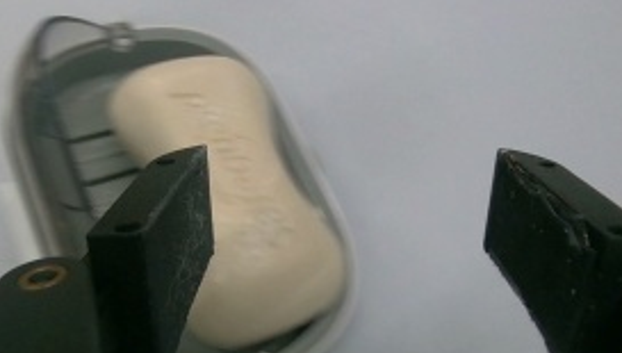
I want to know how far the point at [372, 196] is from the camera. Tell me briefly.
Somewhere near 0.200 m.
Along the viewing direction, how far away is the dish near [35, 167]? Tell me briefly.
About 0.171 m from the camera.
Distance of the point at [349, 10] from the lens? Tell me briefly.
About 0.229 m.
